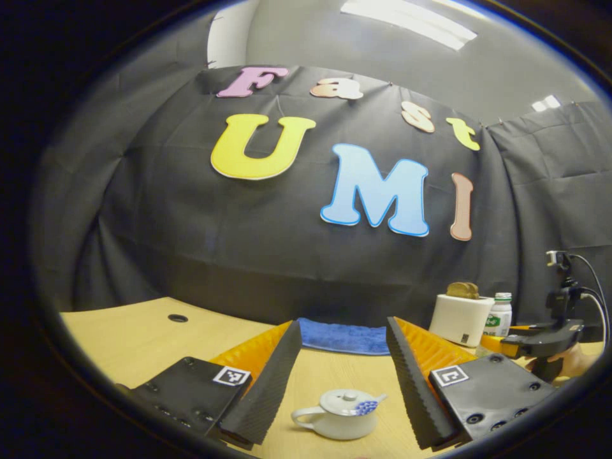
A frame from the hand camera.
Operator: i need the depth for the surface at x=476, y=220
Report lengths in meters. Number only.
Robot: 0.657
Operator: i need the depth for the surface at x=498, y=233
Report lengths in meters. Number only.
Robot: 0.612
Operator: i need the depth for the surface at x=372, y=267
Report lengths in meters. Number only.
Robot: 0.596
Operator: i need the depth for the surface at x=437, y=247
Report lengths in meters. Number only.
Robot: 0.621
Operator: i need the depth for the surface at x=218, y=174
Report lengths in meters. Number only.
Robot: 0.638
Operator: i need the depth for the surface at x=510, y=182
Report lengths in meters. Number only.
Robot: 0.640
